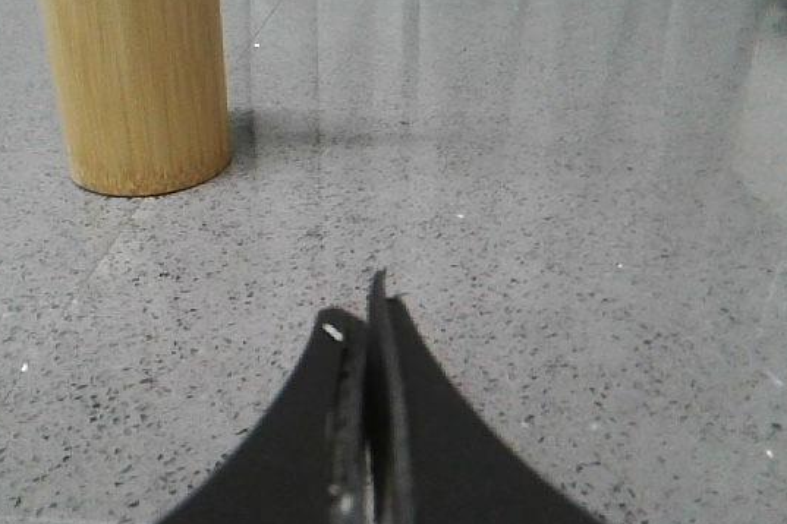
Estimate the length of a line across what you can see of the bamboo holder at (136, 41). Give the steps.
Physical size ~ 7.5 cm
Endpoints: (49, 48), (220, 35)
Size in the image = sqrt((220 - 49)**2 + (48 - 35)**2) = 171 px
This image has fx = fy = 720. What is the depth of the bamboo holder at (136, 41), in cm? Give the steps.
Distance from the camera = focal length * physical size / size in the image = 720 * 7.5 / 171 = 31.6 cm
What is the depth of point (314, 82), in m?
0.498
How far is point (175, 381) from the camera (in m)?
0.231
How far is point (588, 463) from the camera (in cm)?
20.0
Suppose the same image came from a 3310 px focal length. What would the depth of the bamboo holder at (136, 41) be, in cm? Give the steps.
Distance from the camera = focal length * physical size / size in the image = 3310 * 7.5 / 171 = 145.2 cm
